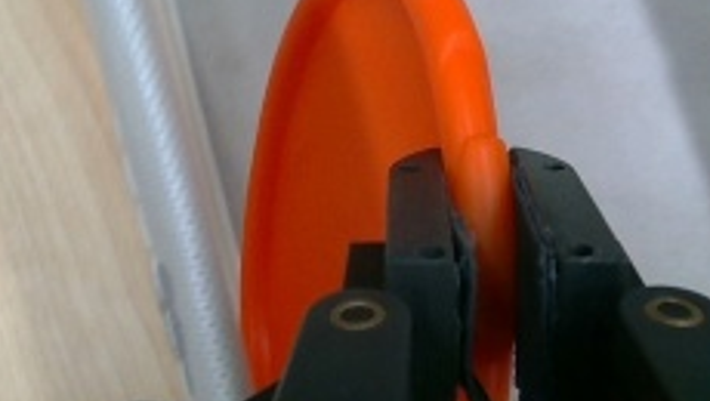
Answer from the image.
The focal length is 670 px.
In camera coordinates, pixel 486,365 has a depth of 9 cm.
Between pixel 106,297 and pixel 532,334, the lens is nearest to pixel 532,334.
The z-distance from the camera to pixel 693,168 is 30 cm.
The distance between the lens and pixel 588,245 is 8 cm.
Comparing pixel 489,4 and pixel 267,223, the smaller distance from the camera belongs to pixel 267,223.
